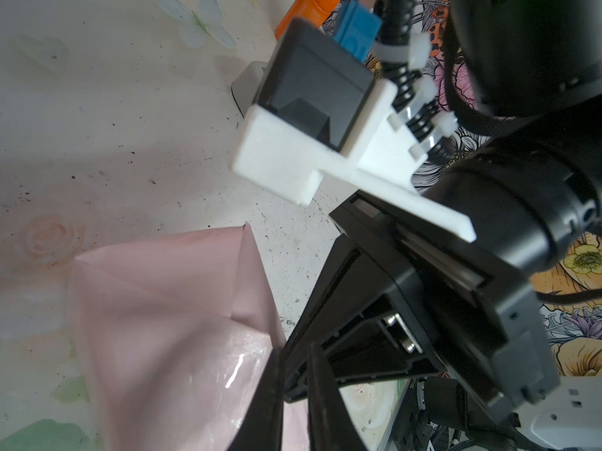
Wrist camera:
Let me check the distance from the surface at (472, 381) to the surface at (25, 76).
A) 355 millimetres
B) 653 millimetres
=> A
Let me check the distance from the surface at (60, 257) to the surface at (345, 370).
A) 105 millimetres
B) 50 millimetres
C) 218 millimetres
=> C
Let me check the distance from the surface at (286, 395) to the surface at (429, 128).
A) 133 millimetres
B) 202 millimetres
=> A
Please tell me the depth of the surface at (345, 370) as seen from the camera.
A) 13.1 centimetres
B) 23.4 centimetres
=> A
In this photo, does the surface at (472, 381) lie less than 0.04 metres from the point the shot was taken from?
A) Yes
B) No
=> B
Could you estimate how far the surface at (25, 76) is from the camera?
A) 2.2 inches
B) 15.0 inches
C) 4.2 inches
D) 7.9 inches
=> D
